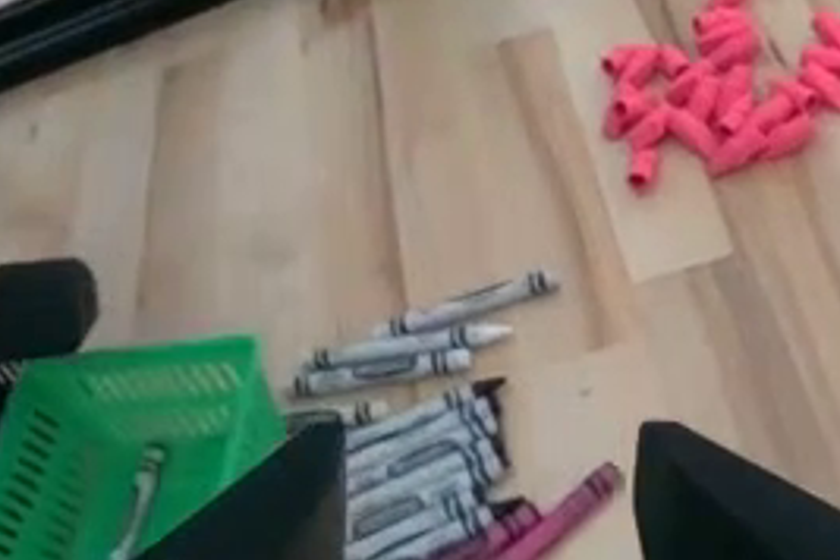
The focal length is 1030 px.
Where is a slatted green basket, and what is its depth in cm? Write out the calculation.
Location: (102, 404)
Endpoints: (10, 399), (112, 546)
Size in pixels = sqrt((112 - 10)^2 + (546 - 399)^2) = 179 px
True size: about 7.3 cm
Depth = focal length * true size / size in pixels = 1030 * 7.3 / 179 = 42.0 cm
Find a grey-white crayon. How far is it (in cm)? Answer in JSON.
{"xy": [479, 303], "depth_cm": 42.3}
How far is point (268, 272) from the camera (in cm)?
48.4
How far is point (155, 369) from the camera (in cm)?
40.4
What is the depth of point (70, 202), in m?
0.58
